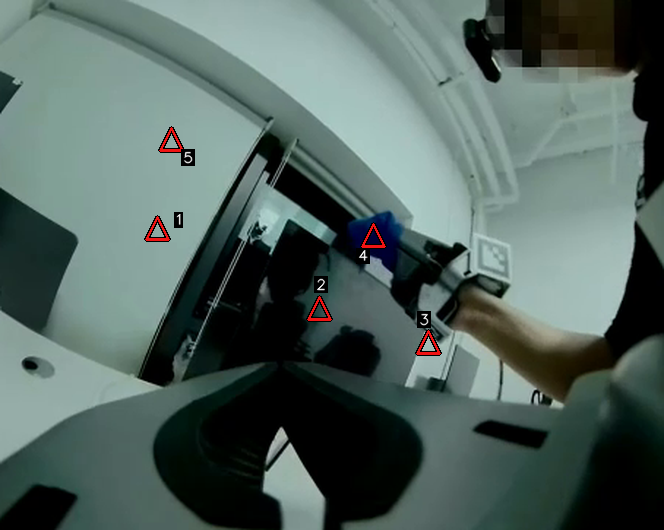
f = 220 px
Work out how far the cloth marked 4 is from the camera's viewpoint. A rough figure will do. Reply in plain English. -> The estimated depth of the cloth marked 4 from the camera is 38 centimeters.
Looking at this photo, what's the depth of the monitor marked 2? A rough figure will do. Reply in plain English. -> Along the camera's viewing axis, the monitor marked 2 is 46 centimeters out.
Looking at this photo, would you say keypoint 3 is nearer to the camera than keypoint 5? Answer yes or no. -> no
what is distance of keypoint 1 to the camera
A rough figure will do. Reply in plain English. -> Keypoint 1 has a depth from the camera of 52 centimeters.
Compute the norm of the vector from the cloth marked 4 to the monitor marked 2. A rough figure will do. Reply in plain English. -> The cloth marked 4 and the monitor marked 2 are 19 centimeters apart.
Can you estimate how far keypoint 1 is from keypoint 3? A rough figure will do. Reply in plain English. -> The vector from keypoint 3 to keypoint 1 has a length of 153 centimeters.
